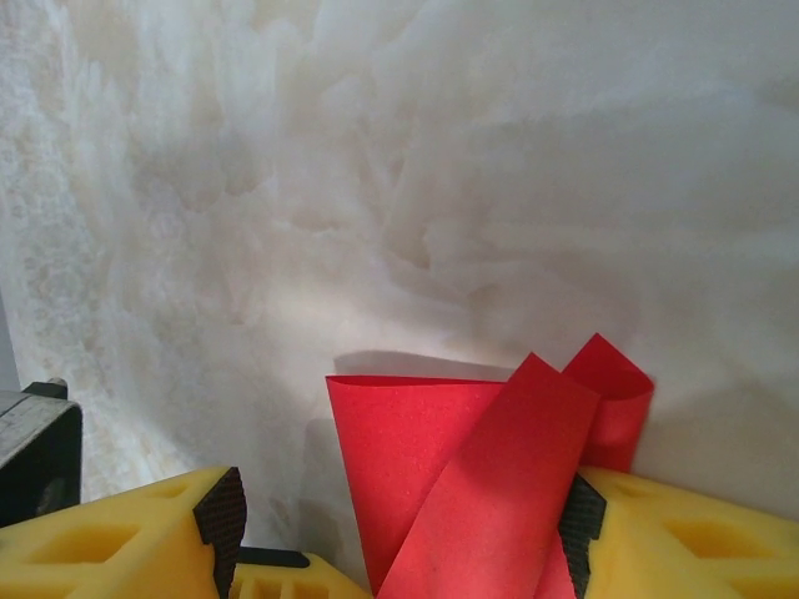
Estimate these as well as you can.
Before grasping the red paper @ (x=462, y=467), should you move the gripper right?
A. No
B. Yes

B

